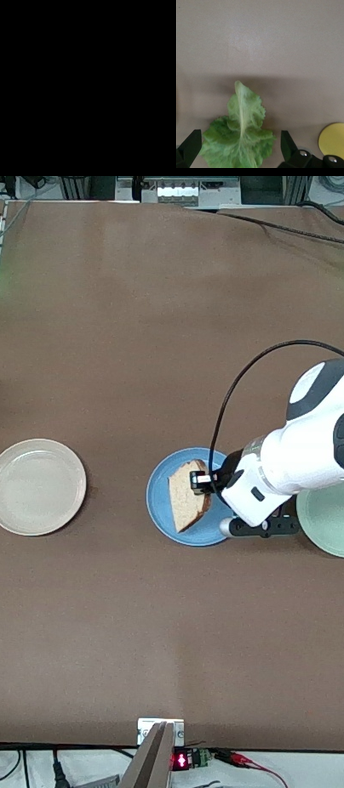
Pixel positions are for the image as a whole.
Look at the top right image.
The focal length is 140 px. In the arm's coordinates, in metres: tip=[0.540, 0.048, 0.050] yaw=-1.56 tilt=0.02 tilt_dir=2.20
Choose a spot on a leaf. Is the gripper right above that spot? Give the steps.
Leaf: at (240, 140)
Going straight down, the gripper lands at: (244, 121)
Offset right in the picture: about -0.007 m
Offset up in the picture: about -0.031 m
Picture right, in the arm's axes = (cos(yaw), sin(yaw)) = (cos(-1.56), sin(-1.56)) = (0.011, -1.000)
Picture up, in the arm's axes = (-sin(yaw), cos(yaw)) = (1.000, 0.011)
Move = offset right * picture right + offset up * picture up = -0.007 * (0.011, -1.000) + (-0.031) * (1.000, 0.011) = (-0.031, 0.007) m
Target = tip + move = (0.540, 0.048) + (-0.031, 0.007) = (0.509, 0.055) m
Length of the move = sqrt((-0.031)^2 + 0.007^2) = 0.032 m
Lined up (within 0.02 m)? 0.032 >= 0.02, so no
